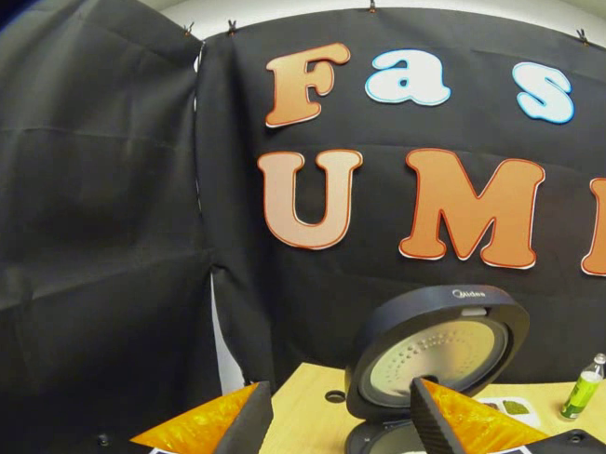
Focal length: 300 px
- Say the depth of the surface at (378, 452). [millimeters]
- 282 mm
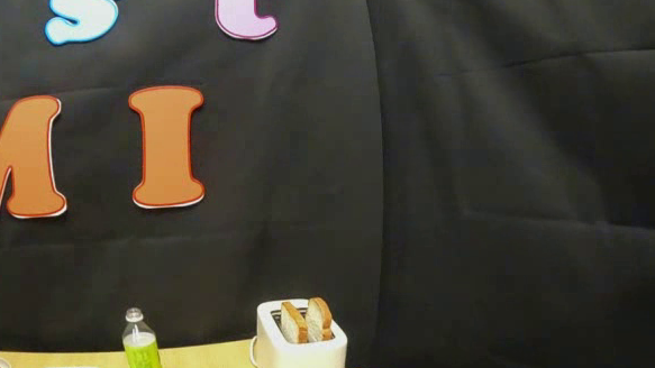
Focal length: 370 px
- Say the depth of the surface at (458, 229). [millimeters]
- 788 mm
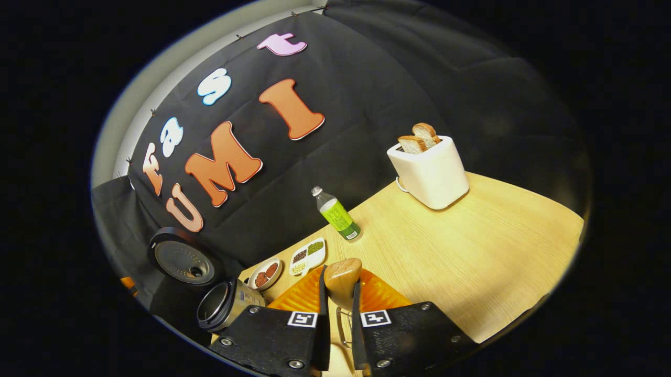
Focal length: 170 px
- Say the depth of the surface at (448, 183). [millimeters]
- 302 mm
